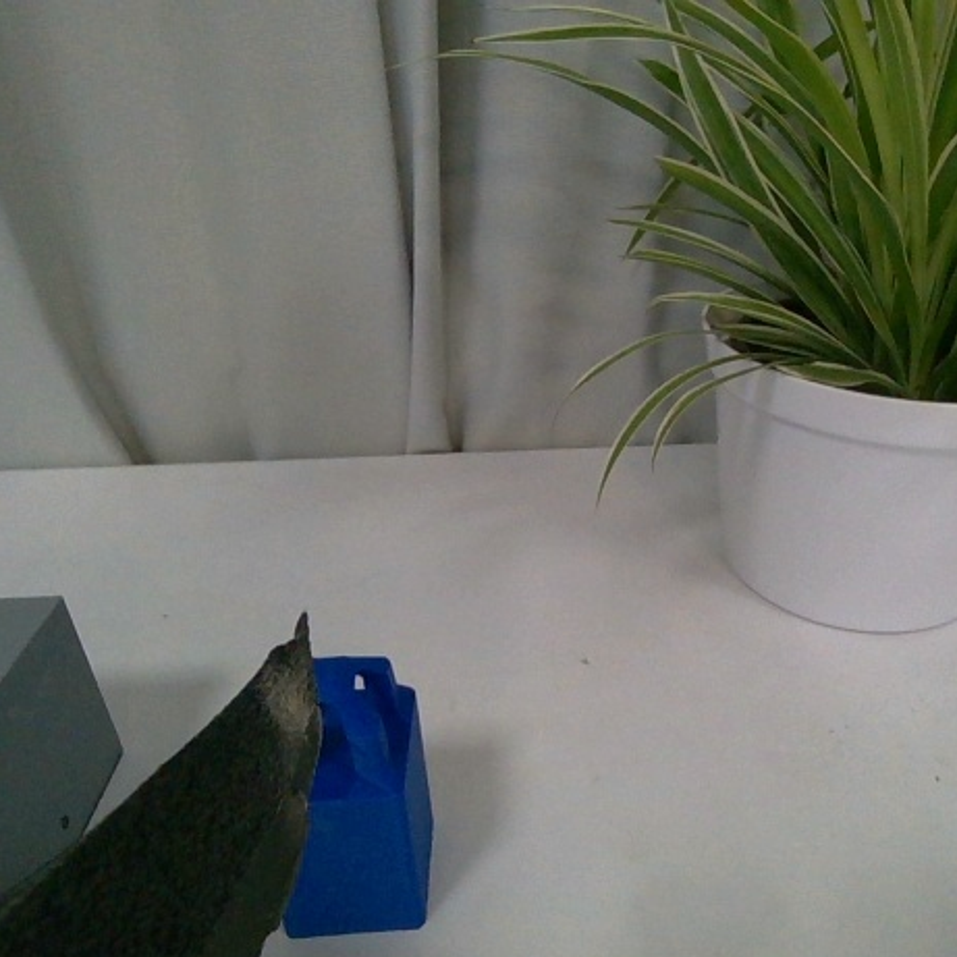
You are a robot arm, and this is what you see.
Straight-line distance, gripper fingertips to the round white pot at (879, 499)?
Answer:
286mm.
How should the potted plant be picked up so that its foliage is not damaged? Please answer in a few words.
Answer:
By the pot, avoiding the leaves.
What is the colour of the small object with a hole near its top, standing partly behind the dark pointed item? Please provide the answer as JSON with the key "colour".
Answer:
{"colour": "blue"}
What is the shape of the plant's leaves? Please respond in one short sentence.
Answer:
The leaves are long, narrow and pointed.
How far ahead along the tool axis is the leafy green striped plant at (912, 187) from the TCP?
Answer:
261mm.
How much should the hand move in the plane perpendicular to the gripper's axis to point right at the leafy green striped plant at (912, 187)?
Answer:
Right 119mm; up 18mm.
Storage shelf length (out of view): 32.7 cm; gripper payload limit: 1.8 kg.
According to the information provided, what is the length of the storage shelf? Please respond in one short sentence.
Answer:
The storage shelf is 32.7 cm long.
